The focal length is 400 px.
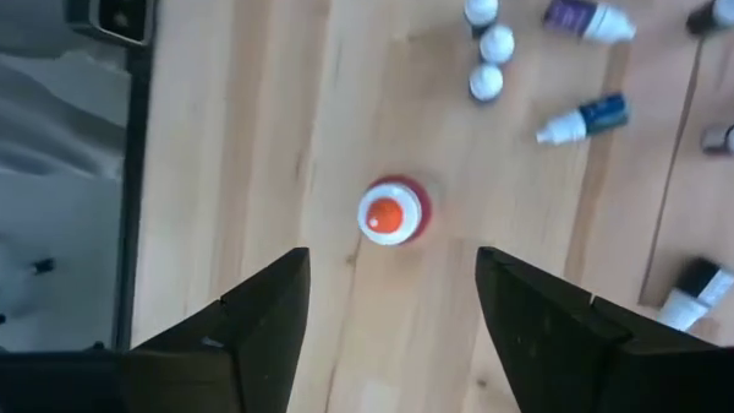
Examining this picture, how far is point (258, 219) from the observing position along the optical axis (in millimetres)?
298

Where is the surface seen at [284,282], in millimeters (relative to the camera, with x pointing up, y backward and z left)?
(-15, -81, 17)

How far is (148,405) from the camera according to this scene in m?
0.037

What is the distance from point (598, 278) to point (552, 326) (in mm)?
200

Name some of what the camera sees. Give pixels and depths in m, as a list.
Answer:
- orange bottle [392,212]: 0.170 m

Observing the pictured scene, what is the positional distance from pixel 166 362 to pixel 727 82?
0.296 meters

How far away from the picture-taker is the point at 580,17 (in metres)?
0.219

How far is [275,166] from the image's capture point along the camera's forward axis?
290mm

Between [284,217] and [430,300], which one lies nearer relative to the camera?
[430,300]

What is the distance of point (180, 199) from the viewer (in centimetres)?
31.3

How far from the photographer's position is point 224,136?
29.8 cm

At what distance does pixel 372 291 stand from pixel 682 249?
0.189 m

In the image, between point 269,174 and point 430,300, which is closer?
point 430,300

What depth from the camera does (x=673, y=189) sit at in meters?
0.230

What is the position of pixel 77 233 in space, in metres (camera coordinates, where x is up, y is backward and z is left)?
(-0.098, -1.421, 1.050)

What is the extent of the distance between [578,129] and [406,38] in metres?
0.120

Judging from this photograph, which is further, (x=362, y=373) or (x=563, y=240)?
(x=362, y=373)

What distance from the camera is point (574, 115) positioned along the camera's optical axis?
0.225m
